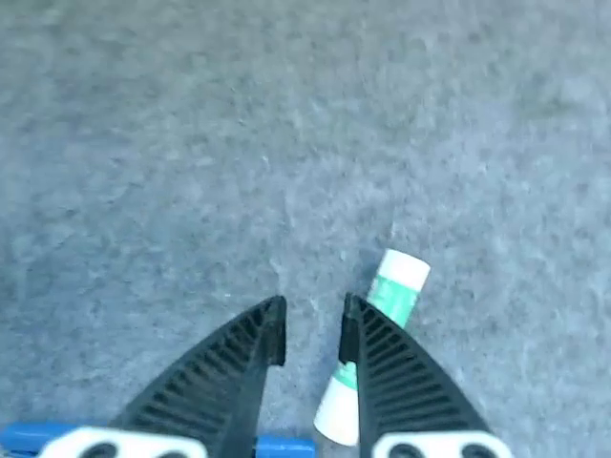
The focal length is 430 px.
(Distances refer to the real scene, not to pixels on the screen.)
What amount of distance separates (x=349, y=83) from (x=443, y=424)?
16.8cm

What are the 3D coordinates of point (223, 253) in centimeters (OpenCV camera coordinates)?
(-4.4, 1.1, 20.3)

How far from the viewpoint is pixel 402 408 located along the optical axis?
0.09 meters

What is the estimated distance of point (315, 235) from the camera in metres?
0.20

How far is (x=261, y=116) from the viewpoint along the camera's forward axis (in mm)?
211

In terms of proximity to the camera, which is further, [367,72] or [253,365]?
[367,72]

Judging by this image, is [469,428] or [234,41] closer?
[469,428]

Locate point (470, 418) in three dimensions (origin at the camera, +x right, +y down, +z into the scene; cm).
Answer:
(2.9, 3.6, 8.3)

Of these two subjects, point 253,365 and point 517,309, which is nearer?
point 253,365

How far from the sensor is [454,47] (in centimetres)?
20.9

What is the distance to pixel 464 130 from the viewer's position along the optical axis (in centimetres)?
20.2

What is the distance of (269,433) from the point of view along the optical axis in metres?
0.19

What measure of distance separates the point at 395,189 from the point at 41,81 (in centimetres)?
19.3

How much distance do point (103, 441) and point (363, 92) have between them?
0.18 m

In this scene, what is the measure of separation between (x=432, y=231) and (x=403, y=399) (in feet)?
0.39

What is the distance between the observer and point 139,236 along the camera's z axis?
20.7 centimetres

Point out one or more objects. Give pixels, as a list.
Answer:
- pen (282,447)

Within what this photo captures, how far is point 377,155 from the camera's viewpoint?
204 mm
